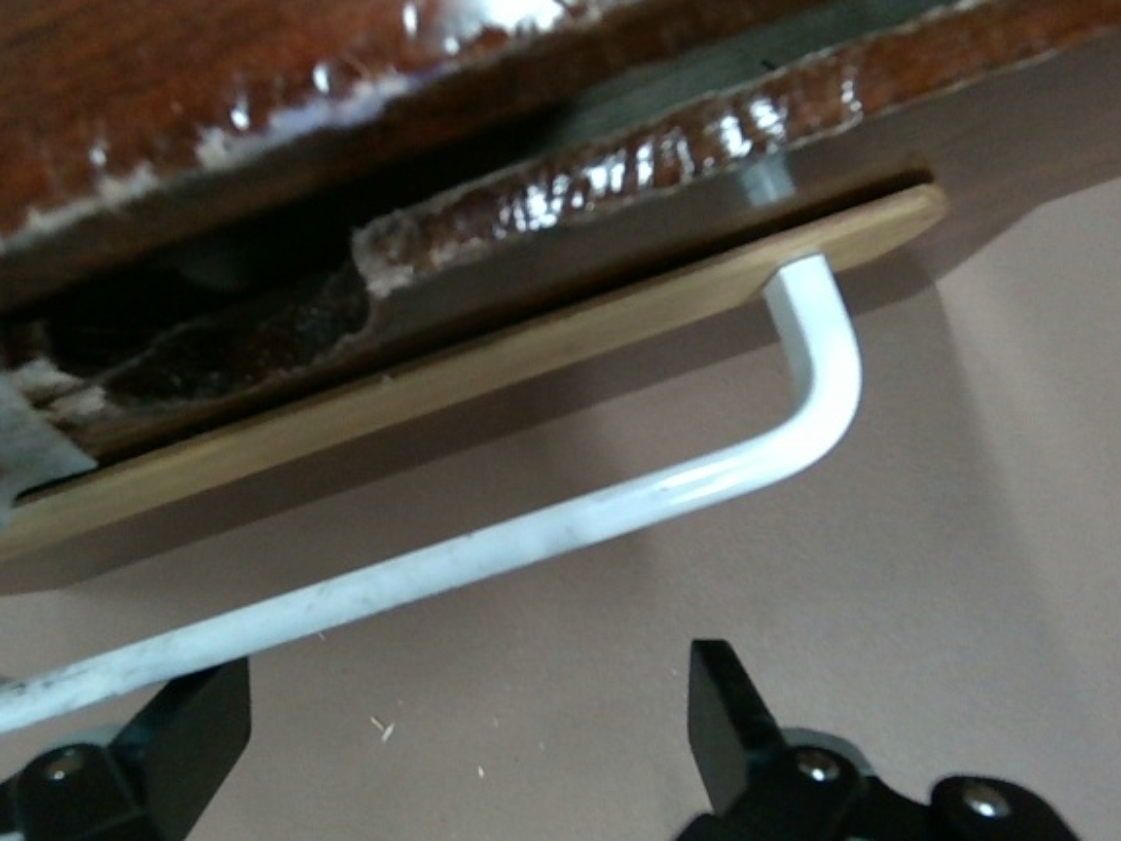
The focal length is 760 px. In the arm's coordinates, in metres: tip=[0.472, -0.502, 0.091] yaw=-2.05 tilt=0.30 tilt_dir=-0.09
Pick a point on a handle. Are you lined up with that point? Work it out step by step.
Handle: pixel (471, 549)
Where the gripper would land: (519, 625)
Offset right in the picture ~ 0.010 m (measured parallel to the ground, though from here the point appears left of the landing spot)
Offset up in the picture ~ 0.029 m
Picture right, in the arm's axes = (cos(yaw), sin(yaw)) = (cos(-2.05), sin(-2.05)) = (-0.461, -0.887)
Picture up, in the arm's axes = (-sin(yaw), cos(yaw)) = (0.887, -0.461)
Move = offset right * picture right + offset up * picture up = 0.010 * (-0.461, -0.887) + 0.029 * (0.887, -0.461) = (0.021, -0.022) m
New position = tip + move = (0.472, -0.502) + (0.021, -0.022) = (0.493, -0.524) m
Distance to move = sqrt(0.021**2 + (-0.022)**2) = 0.030 m
Lined up (within 0.02 m)? 0.030 >= 0.02, so no
